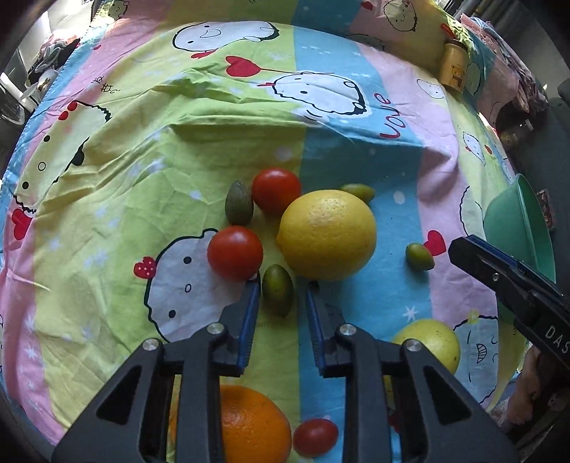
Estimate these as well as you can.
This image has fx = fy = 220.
Considering only the yellow-green fruit at 361,190 and the lemon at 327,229, is the yellow-green fruit at 361,190 in the foreground or the background?
[A] the background
[B] the foreground
A
If the gripper traveled in a straight line from the camera to each object, which trip would be shorter, the lemon or the yellow-green fruit at 361,190?
[A] the lemon
[B] the yellow-green fruit
A
